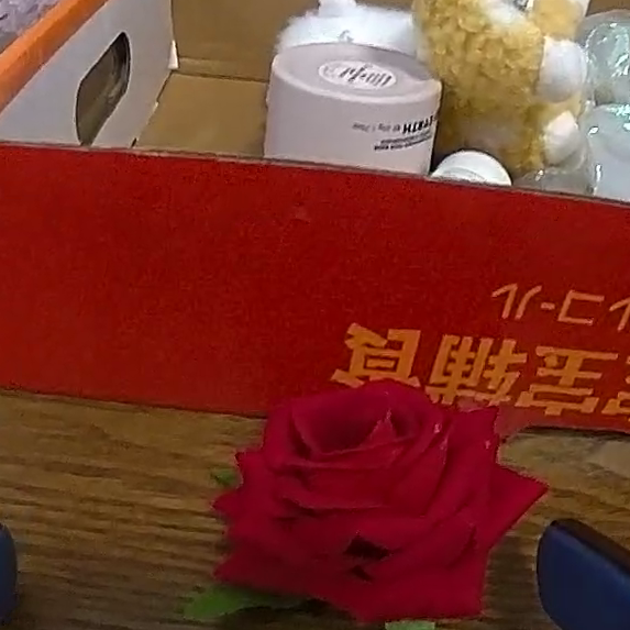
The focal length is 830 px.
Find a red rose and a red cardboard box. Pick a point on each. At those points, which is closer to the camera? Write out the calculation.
Red rose: at (375, 507), depth ≈ 14.0 cm
Red cardboard box: at (397, 271), depth ≈ 16.5 cm
Comparison: 14.0 < 16.5
Answer: red rose
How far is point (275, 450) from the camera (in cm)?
15.3
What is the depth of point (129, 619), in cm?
15.1
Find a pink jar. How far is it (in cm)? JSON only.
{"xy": [353, 111], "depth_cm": 23.5}
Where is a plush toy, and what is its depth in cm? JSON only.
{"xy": [507, 62], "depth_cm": 22.8}
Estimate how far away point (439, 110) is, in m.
0.27
